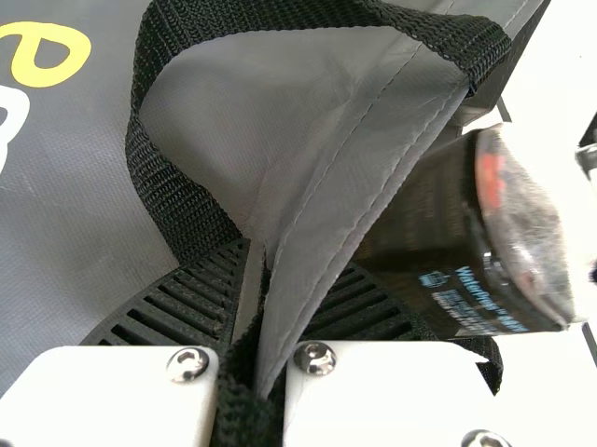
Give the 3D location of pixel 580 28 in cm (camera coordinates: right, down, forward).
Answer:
(48.3, -32.5, 61.8)

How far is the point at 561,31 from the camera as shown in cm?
59.8

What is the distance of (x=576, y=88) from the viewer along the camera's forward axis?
56.1 cm

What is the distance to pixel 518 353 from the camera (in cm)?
39.5

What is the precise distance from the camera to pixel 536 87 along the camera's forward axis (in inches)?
21.04

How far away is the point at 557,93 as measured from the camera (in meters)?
0.54

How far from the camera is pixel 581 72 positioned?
57.7 centimetres

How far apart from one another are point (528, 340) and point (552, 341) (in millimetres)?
36

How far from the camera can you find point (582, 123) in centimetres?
53.7

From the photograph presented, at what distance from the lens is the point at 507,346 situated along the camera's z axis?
0.39m

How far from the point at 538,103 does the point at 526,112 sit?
33mm

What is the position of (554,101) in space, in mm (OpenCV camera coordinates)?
(381, -174, 535)

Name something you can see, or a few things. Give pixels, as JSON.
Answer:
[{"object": "bottle", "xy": [423, 233]}]
